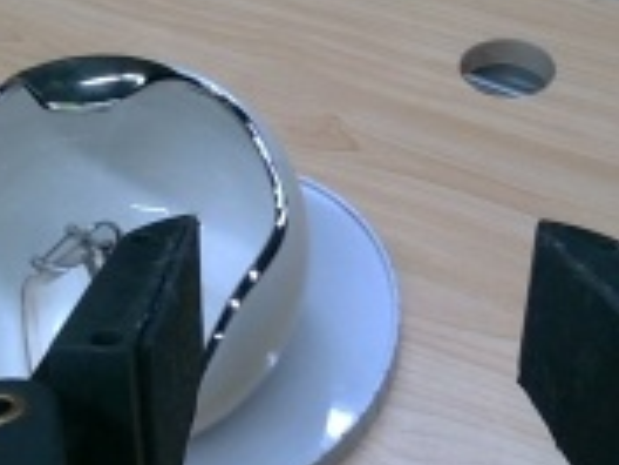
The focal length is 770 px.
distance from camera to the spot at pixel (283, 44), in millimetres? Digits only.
436
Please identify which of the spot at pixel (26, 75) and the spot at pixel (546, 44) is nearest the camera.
spot at pixel (26, 75)
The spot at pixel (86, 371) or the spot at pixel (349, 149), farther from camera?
spot at pixel (349, 149)
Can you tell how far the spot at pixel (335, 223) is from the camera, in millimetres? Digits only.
329
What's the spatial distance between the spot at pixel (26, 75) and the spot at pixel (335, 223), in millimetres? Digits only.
141
